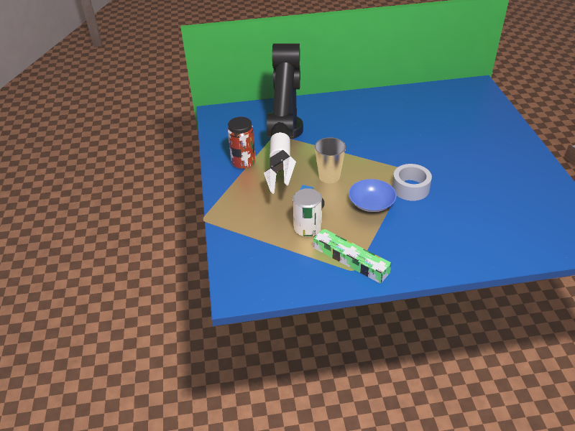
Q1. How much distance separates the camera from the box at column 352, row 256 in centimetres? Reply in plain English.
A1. 144 cm, roughly.

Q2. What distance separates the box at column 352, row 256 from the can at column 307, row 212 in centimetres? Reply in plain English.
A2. Just about 16 cm.

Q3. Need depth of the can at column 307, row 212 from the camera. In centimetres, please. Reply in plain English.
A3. That's 148 cm.

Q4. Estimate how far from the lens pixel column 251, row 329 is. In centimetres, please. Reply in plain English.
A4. The camera is 223 cm from pixel column 251, row 329.

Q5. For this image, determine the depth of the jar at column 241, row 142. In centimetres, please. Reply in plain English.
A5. About 169 cm.

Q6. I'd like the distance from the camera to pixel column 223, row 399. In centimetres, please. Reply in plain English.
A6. Somewhere near 202 cm.

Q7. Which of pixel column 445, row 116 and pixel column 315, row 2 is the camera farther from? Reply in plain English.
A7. Farther: pixel column 315, row 2

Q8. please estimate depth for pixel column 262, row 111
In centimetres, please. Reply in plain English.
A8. I'd say 199 cm.

